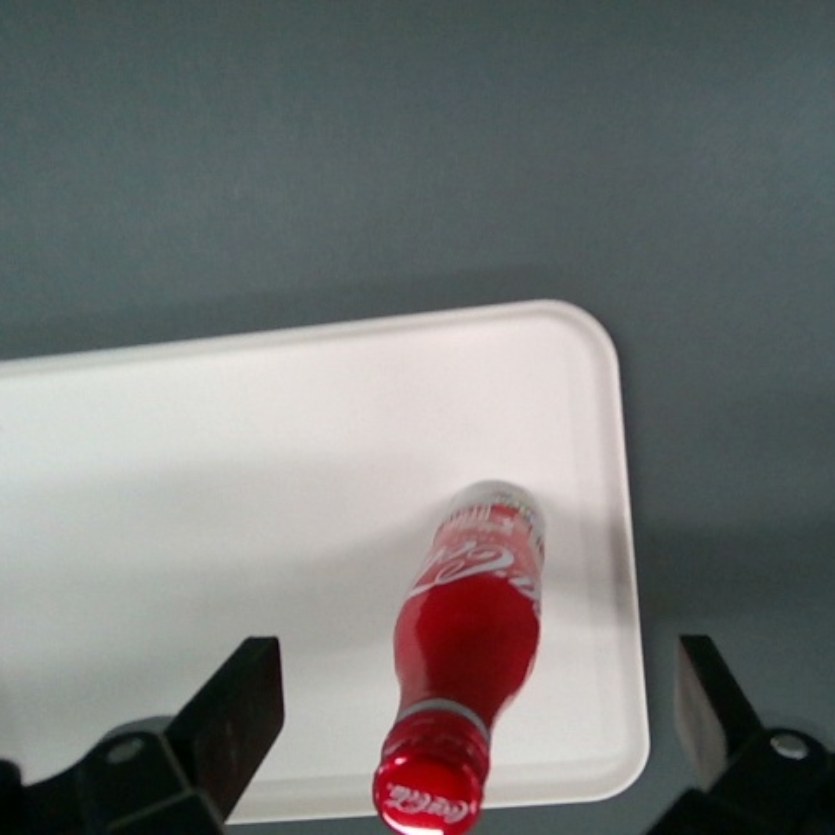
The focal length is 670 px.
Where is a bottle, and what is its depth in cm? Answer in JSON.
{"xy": [468, 618], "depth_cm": 21.6}
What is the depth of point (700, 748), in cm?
11.8
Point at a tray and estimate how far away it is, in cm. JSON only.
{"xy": [164, 503], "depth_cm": 34.8}
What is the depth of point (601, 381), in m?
0.329
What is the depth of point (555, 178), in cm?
31.5
